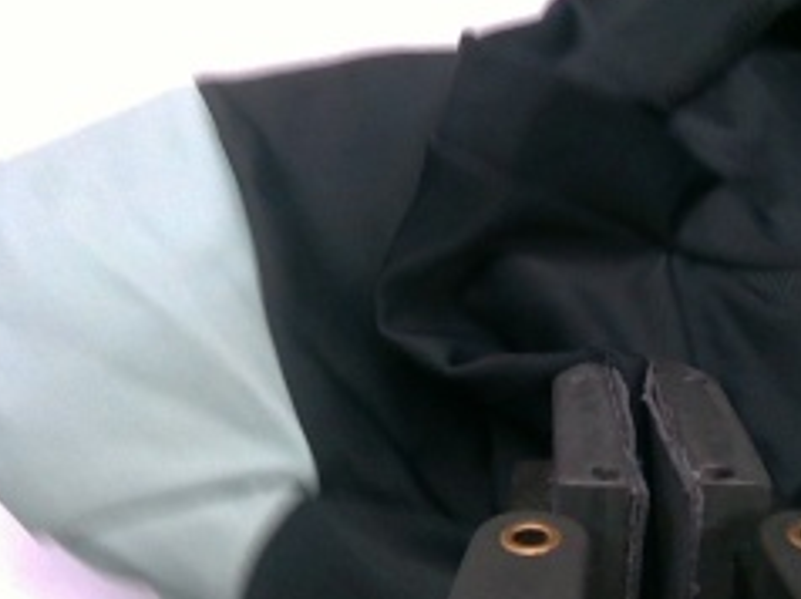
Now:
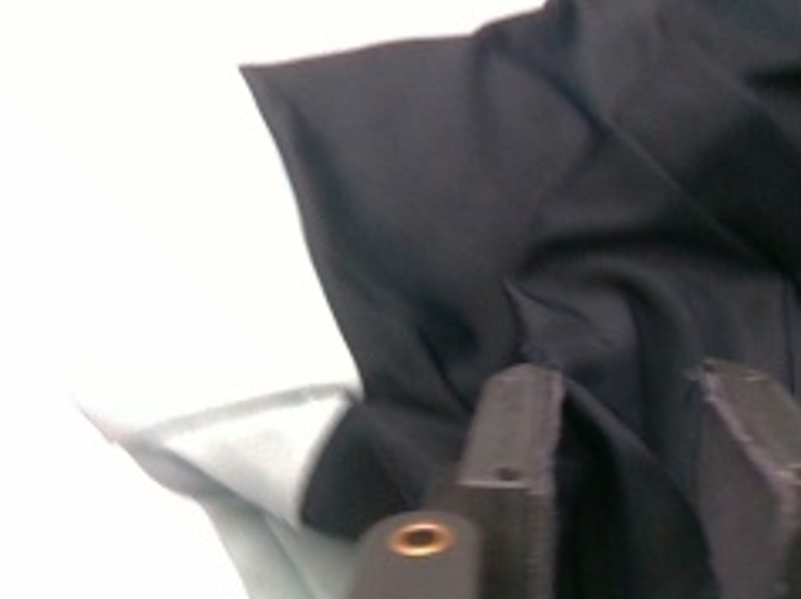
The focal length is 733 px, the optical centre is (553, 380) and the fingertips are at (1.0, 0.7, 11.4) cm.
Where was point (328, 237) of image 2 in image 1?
[288, 289]
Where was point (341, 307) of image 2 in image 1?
[296, 380]
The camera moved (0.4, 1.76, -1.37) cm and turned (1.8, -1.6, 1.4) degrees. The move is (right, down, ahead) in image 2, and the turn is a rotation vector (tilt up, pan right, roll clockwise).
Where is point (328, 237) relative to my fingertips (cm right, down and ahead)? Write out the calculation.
Same point in image 1: (288, 289)
Lens distortion: small
With the camera's turn undone = (288, 289) rotated by (-1.8, 1.6, -1.4) degrees = (310, 319)
Parallax in y = 319 - 237 = 82 px
Pixels from centre = 319 - 380 = -61 px
Depth = (focal length * move down - pixels from centre * move ahead) / parallax = (733 * 1.76 - (-61) * (-1.37)) / 82 = (1290.08 - 83.57) / 82 = 1206.51 / 82 = 14.7 cm
Right of the camera = (x - centre x) * depth / focal length = (328 - 553) * 14.7 / 733 = -4.5 cm
Down from the camera = (y - centre y) * depth / focal length = (237 - 380) * 14.7 / 733 = -2.9 cm
From the fingertips = (right, down, depth) - fingertips = (-4.5, -2.9, 14.7) - (1.0, 0.7, 11.4) = (-5.5, -3.6, 3.3) cm
Between the fingers? no
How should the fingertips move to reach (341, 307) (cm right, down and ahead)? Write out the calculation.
Same point in image 1: (296, 380)
Lens distortion: small
With the camera's turn undone = (296, 380) rotated by (-1.8, 1.6, -1.4) degrees = (319, 409)
Parallax in y = 409 - 307 = 102 px
Pixels from centre = 409 - 380 = 29 px
Depth = (focal length * move down - pixels from centre * move ahead) / parallax = (733 * 1.76 - 29 * (-1.37)) / 102 = (1290.08 - (-39.73)) / 102 = 1329.81 / 102 = 13.0 cm
Right of the camera = (x - centre x) * depth / focal length = (341 - 553) * 13.0 / 733 = -3.8 cm
Down from the camera = (y - centre y) * depth / focal length = (307 - 380) * 13.0 / 733 = -1.3 cm
From the fingertips = (right, down, depth) - fingertips = (-3.8, -1.3, 13.0) - (1.0, 0.7, 11.4) = (-4.8, -2.0, 1.6) cm
Between the fingers? no
